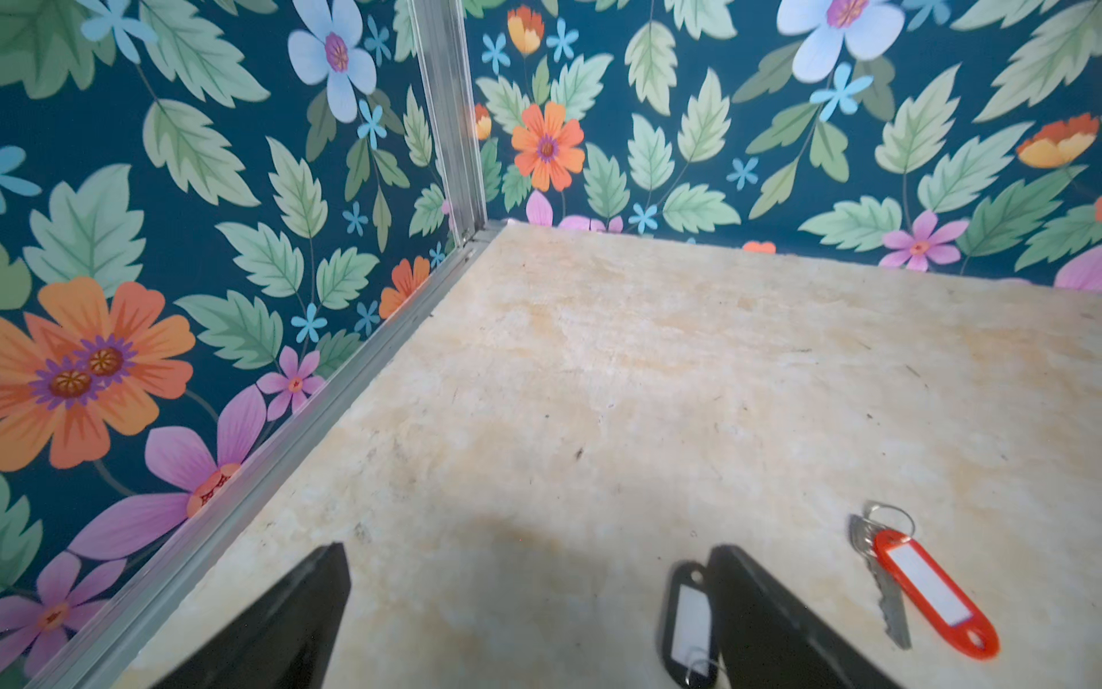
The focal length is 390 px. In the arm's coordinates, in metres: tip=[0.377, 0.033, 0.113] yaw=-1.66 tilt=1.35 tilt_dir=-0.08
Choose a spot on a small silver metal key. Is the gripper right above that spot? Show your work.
Small silver metal key: at (862, 529)
Where the gripper would land: (551, 678)
Offset right in the picture ≈ 0.161 m
Offset up in the picture ≈ 0.053 m
Picture right, in the arm's axes = (cos(yaw), sin(yaw)) = (cos(-1.66), sin(-1.66)) = (-0.089, -0.996)
Picture up, in the arm's axes = (-sin(yaw), cos(yaw)) = (0.996, -0.089)
Move = offset right × picture right + offset up × picture up = 0.161 × (-0.089, -0.996) + 0.053 × (0.996, -0.089) = (0.038, -0.165) m
Goal = tip + move = (0.377, 0.033) + (0.038, -0.165) = (0.415, -0.132) m
Length of the move = √(0.038² + (-0.165)²) = 0.169 m
Lined up (within 0.02 m)? 0.169 ≥ 0.02, so no
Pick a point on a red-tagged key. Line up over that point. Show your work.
Red-tagged key: at (950, 611)
Where the gripper would land: (551, 678)
Offset right in the picture ≈ 0.176 m
Offset up in the picture ≈ 0.019 m
Picture right, in the arm's axes = (cos(yaw), sin(yaw)) = (cos(-1.66), sin(-1.66)) = (-0.089, -0.996)
Picture up, in the arm's axes = (-sin(yaw), cos(yaw)) = (0.996, -0.089)
Move = offset right × picture right + offset up × picture up = 0.176 × (-0.089, -0.996) + 0.019 × (0.996, -0.089) = (0.003, -0.177) m
Goal = tip + move = (0.377, 0.033) + (0.003, -0.177) = (0.380, -0.144) m
Length of the move = √(0.003² + (-0.177)²) = 0.177 m
Lined up before the move (within 0.02 m)? 0.177 ≥ 0.02, so no
